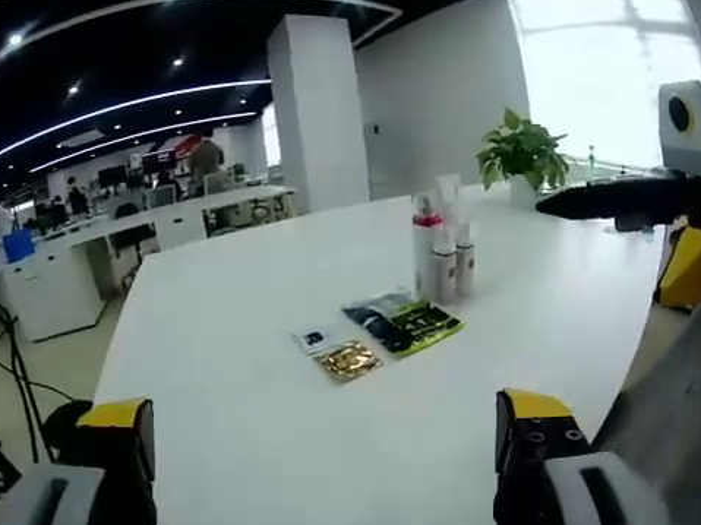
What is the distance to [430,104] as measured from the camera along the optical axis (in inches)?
115.52

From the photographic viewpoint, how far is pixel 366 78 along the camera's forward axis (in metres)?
3.60

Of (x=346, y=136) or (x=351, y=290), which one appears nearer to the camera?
(x=351, y=290)

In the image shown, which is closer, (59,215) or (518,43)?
(518,43)

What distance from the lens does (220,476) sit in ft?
0.66

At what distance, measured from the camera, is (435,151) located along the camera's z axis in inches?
121.73

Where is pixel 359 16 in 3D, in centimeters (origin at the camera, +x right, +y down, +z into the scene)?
(18.6, -287.6, 279.1)

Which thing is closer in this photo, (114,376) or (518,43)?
(114,376)

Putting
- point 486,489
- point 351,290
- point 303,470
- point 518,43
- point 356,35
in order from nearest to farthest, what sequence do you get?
1. point 486,489
2. point 303,470
3. point 351,290
4. point 518,43
5. point 356,35

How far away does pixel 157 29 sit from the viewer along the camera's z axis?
84.18 inches

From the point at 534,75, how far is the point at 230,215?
14.514 ft

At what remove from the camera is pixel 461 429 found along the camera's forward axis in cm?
23.9

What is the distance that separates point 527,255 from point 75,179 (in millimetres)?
6708

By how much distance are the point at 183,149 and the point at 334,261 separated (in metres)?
5.17

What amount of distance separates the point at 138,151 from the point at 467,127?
5528mm

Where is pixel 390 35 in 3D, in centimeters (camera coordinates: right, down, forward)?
(55.7, -274.9, 301.5)

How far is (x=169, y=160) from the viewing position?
4406mm

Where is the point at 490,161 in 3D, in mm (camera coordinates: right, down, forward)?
(582, -405, 1126)

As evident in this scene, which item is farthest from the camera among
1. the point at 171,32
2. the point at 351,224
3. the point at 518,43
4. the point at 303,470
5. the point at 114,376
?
the point at 171,32

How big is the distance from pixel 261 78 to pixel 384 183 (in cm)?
284.7

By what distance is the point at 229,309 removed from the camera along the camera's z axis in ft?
1.67

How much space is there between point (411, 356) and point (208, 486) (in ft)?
0.86

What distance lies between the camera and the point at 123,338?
0.41 m
